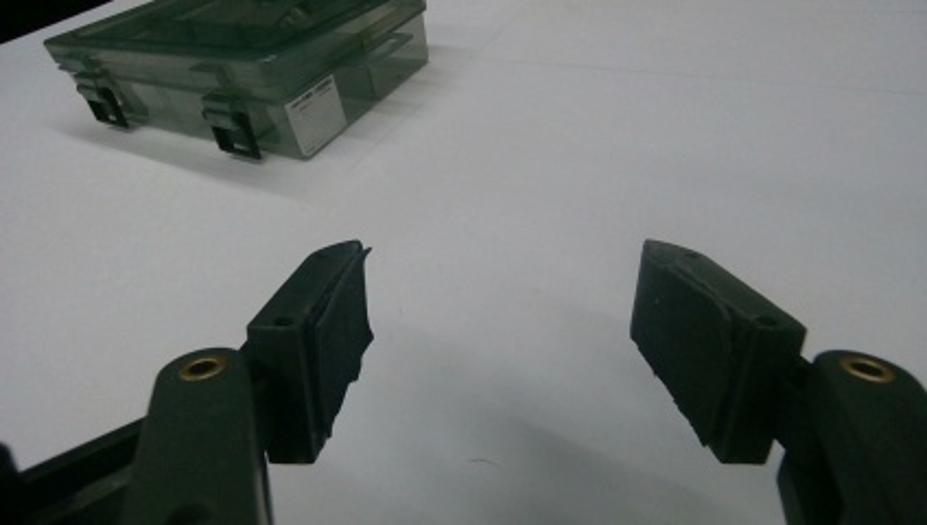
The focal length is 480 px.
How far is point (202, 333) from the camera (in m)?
0.169
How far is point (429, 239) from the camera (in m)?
0.190
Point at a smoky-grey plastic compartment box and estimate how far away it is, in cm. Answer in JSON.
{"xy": [250, 73], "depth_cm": 21.2}
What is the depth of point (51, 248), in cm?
21.7
